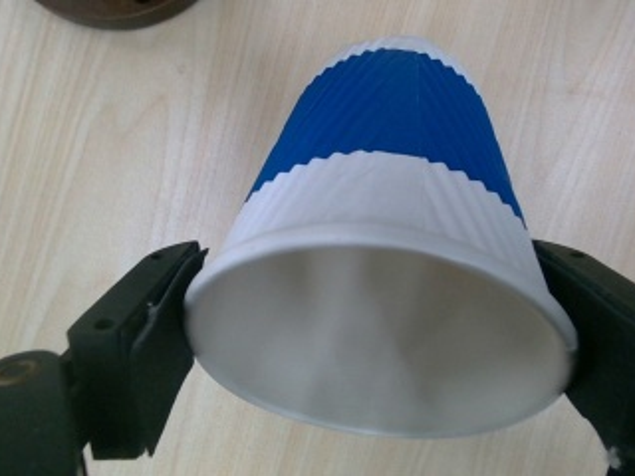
From the camera, the spot at (626,161) is more distant than the spot at (423,185) by 12 centimeters.
Of the spot at (487,381) and the spot at (151,147), the more remote from the camera is the spot at (151,147).
The picture puts the spot at (100,44) at a depth of 18 centimeters.
The estimated depth of the spot at (26,250) from the camera is 18 centimeters.
